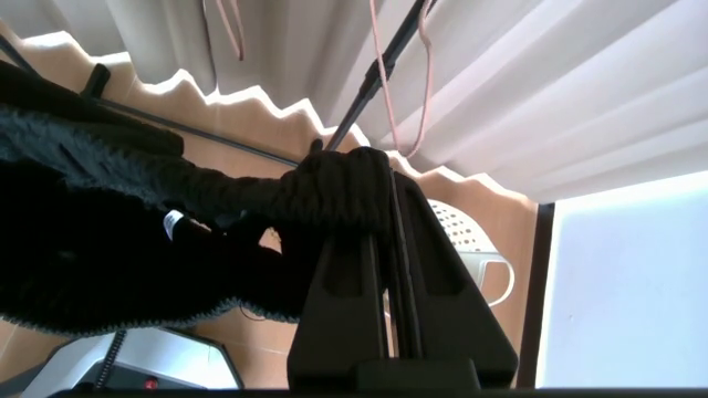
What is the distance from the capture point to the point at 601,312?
3.874 feet

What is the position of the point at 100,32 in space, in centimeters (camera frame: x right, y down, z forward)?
(-76.0, -49.7, 106.5)

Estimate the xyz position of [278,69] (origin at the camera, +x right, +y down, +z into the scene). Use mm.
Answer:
(-225, -385, 1068)

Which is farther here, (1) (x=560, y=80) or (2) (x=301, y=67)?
(2) (x=301, y=67)

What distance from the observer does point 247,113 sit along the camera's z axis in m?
1.326

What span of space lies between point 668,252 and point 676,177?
0.757 feet

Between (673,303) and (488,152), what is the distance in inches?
26.01

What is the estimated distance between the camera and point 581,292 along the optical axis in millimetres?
1277

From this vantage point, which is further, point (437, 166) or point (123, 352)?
point (437, 166)

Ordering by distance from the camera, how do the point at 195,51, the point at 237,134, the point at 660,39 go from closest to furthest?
the point at 660,39 < the point at 195,51 < the point at 237,134

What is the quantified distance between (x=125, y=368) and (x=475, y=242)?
3.314 ft

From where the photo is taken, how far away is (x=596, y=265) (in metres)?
1.251

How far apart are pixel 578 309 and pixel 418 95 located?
37.48 inches

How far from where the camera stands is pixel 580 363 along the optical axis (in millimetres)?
1196

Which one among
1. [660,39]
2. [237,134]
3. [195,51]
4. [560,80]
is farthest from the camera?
[237,134]

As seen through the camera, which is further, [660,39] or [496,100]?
[496,100]

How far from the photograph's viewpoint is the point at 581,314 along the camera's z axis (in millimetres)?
1246

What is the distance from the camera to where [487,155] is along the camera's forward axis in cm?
125.6

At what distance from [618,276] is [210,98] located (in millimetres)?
1491

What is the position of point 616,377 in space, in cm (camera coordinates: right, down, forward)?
(78.7, 53.8, 107.3)

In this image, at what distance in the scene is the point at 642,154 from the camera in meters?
1.008

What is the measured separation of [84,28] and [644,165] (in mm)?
1706

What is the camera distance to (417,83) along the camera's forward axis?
3.150 ft
